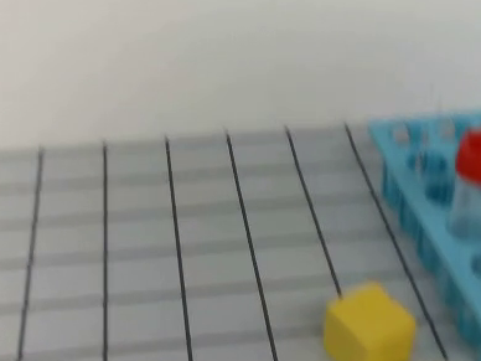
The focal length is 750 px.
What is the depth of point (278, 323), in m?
0.473
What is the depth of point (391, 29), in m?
0.597
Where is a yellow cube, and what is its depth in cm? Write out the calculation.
Position in the image: (370, 330)
Opposite edges: (330, 355), (407, 312)
Span in the image = √((407 − 330)² + (355 − 312)²) = 88 px
True span ≈ 5.2 cm
Distance from the camera = focal length × true span / span in the image = 750 × 5.2 / 88 = 44.3 cm
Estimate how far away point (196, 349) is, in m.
0.456
